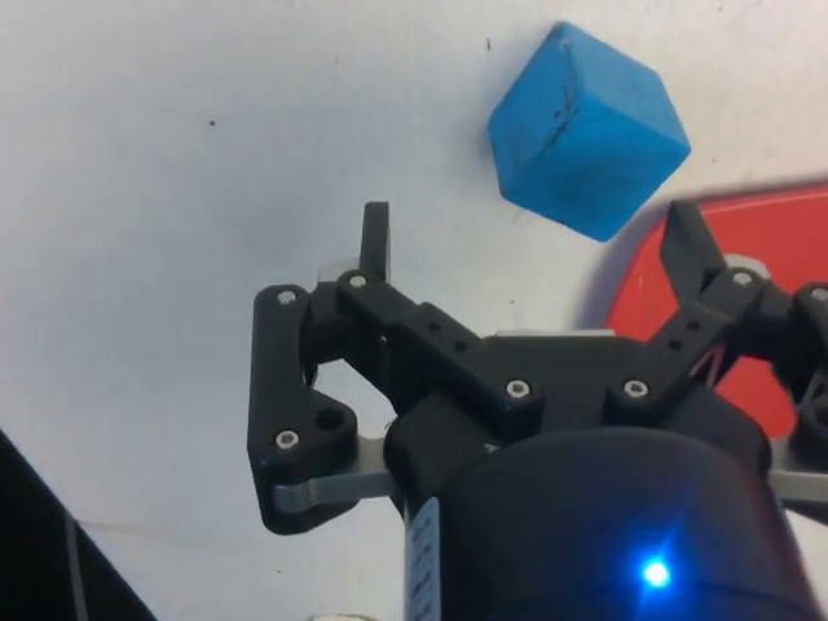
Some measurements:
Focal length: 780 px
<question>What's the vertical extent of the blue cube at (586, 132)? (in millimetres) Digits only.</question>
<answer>53</answer>
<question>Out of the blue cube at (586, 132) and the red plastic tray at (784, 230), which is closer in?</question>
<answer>blue cube</answer>
